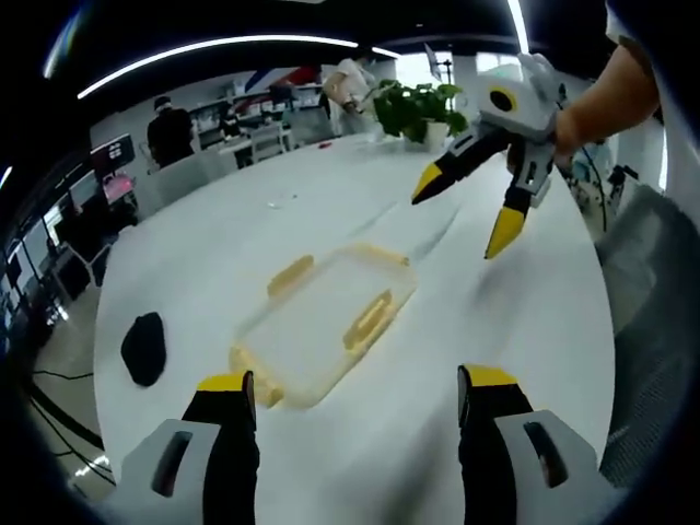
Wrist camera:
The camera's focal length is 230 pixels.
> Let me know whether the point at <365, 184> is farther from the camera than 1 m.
No
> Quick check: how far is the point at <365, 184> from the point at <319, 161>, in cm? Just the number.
33.9
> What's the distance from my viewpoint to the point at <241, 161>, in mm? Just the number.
2450
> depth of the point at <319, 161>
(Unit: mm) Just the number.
743
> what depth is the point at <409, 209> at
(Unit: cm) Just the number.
37.5
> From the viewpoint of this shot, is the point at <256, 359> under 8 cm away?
No
